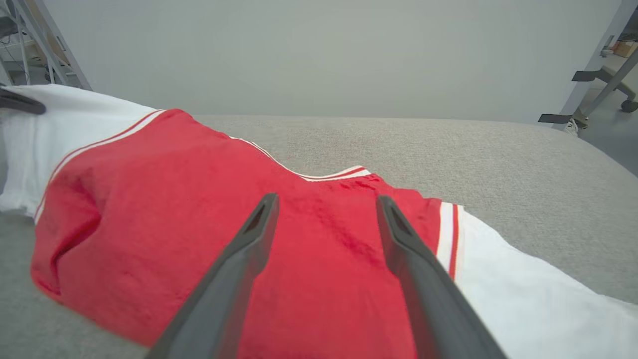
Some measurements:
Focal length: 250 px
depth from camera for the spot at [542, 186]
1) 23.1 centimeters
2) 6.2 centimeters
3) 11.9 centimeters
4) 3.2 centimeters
1
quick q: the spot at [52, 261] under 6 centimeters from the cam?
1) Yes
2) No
2
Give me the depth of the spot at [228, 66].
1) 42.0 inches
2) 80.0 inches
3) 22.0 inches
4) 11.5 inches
3
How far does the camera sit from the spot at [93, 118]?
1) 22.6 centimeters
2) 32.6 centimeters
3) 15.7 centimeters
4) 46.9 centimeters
1
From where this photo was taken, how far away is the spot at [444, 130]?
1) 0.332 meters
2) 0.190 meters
1
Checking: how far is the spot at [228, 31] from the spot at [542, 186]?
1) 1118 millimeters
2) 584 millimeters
2
